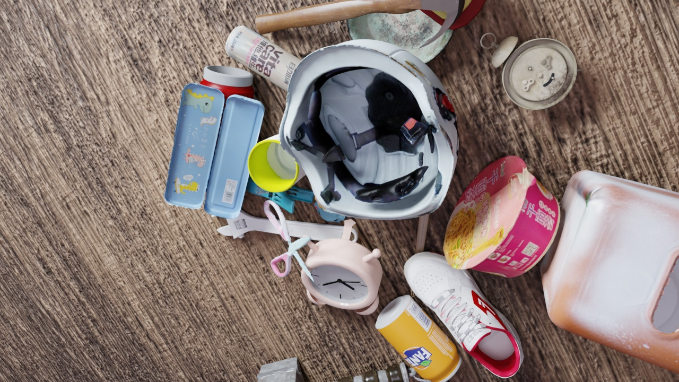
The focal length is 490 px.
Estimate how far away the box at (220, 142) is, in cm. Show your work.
Edges: (219, 90), (189, 208)
Real span across the line of sight ≈ 19.3 cm
Span in the image = √((219 − 189)² + (208 − 90)²) = 122 px
Distance = focal length × real span ÷ span in the image = 490 × 19.3 ÷ 122 = 77.5 cm
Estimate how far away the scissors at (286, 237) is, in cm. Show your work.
Edges: (271, 200), (281, 277)
Real span across the line of sight ≈ 12.9 cm
Span in the image = √((281 − 271)² + (277 − 200)²) = 78 px
Distance = focal length × real span ÷ span in the image = 490 × 12.9 ÷ 78 = 81.0 cm
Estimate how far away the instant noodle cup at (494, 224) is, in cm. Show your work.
Edges: (506, 156), (505, 277)
Real span across the line of sight ≈ 17.2 cm
Span in the image = √((506 − 505)² + (277 − 156)²) = 121 px
Distance = focal length × real span ÷ span in the image = 490 × 17.2 ÷ 121 = 69.7 cm
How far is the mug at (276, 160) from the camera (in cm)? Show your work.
Edges: (256, 143), (288, 189)
Real span across the line of sight ≈ 8.9 cm
Span in the image = √((288 − 256)² + (189 − 143)²) = 56 px
Distance = focal length × real span ÷ span in the image = 490 × 8.9 ÷ 56 = 77.9 cm
